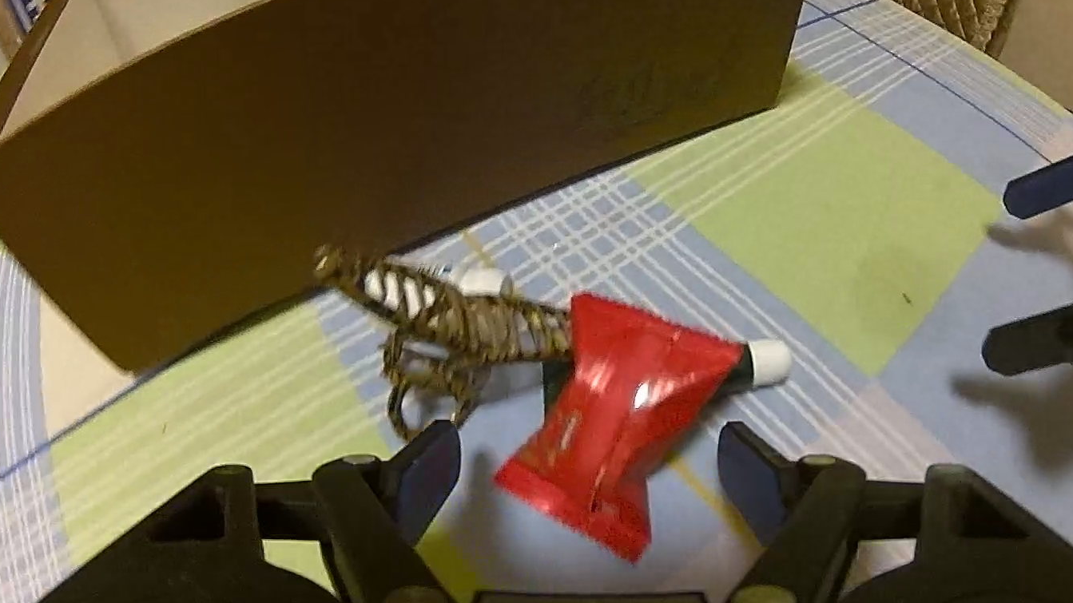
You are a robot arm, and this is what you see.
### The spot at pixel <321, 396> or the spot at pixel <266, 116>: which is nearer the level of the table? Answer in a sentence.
It's the spot at pixel <321, 396>.

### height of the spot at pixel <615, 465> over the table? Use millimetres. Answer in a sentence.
Its height is 28 millimetres.

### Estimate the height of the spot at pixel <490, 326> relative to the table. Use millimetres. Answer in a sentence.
Its height is 34 millimetres.

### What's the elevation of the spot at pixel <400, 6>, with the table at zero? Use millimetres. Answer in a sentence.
Its height is 104 millimetres.

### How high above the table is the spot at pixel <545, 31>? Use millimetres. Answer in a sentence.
It's 79 millimetres up.

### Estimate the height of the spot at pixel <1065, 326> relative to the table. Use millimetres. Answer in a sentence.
It's 67 millimetres up.

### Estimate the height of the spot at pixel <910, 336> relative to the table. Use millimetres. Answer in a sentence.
It's 0 millimetres up.

